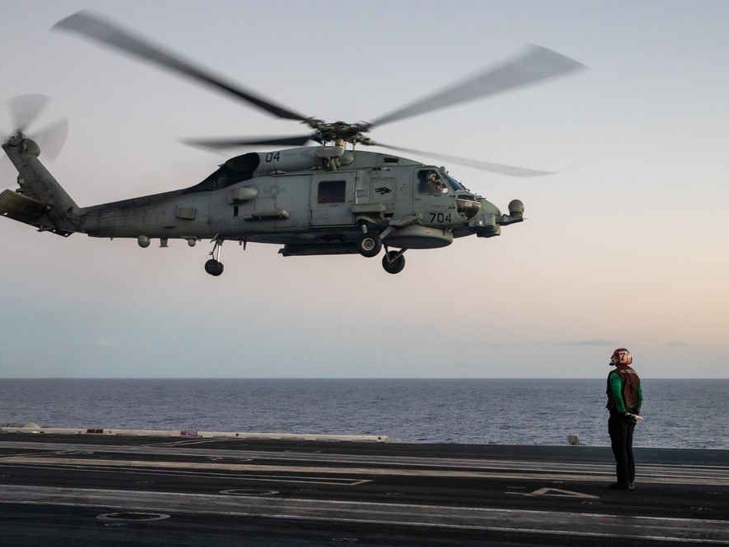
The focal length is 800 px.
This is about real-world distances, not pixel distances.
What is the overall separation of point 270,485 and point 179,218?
509 inches

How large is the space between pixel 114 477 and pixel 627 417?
987 cm

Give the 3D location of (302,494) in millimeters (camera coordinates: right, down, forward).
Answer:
(-1036, 3715, 13533)

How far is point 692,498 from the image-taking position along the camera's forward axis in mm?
12699

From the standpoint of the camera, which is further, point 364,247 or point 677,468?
point 364,247

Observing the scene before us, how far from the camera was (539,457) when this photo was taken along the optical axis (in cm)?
2092

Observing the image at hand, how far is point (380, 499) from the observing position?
12.9m

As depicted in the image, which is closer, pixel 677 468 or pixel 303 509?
pixel 303 509

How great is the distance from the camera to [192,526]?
10634 millimetres

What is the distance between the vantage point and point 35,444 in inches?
978

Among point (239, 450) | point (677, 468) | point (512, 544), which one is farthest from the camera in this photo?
point (239, 450)

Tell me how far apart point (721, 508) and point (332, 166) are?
1513cm

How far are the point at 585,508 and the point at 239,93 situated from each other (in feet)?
41.7

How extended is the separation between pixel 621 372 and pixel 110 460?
40.9ft

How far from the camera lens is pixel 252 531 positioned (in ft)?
33.6

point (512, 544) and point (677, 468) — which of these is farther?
point (677, 468)

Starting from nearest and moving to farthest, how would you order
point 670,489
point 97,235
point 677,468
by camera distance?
1. point 670,489
2. point 677,468
3. point 97,235

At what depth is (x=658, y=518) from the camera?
1078cm

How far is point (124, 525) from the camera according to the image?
422 inches

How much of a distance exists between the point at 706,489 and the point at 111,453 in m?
14.9

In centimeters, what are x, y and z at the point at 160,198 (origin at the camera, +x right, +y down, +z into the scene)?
(-663, -245, 2607)

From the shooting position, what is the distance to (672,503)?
12063mm

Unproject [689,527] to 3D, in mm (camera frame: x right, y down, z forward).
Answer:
(4101, 3209, 10176)
